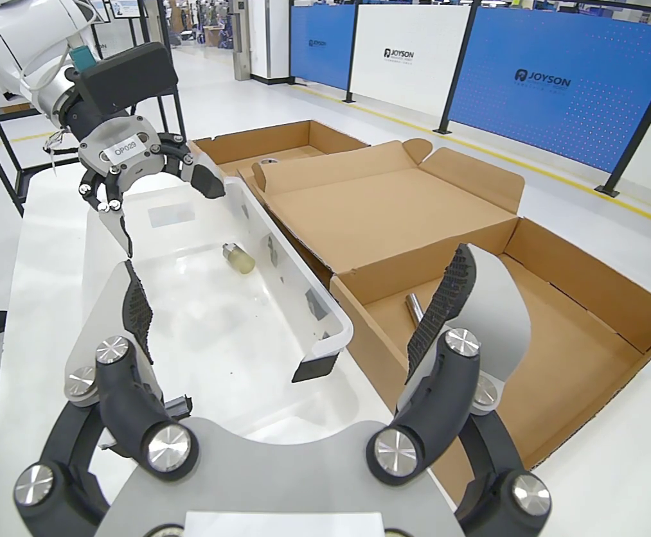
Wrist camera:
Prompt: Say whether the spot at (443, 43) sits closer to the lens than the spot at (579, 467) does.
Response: No

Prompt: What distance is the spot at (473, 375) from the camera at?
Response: 0.08 metres

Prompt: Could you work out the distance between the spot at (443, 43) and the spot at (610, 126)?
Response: 1.56 metres

